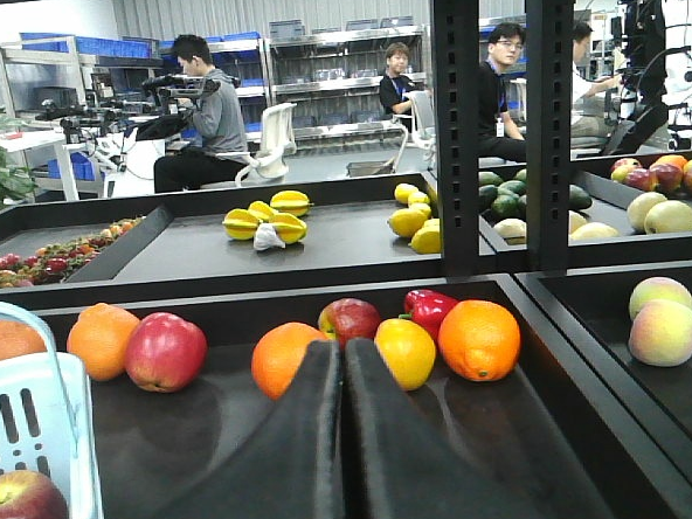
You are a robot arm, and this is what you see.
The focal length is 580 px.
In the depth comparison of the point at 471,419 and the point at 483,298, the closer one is the point at 471,419.
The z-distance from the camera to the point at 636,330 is 66.7 centimetres.
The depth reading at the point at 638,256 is 86.9 centimetres.
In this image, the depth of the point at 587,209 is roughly 135.8 centimetres.
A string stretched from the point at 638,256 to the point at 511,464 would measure 47.9 centimetres.
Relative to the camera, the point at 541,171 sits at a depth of 77.8 centimetres.
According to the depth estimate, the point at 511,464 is 53.8 centimetres from the camera.
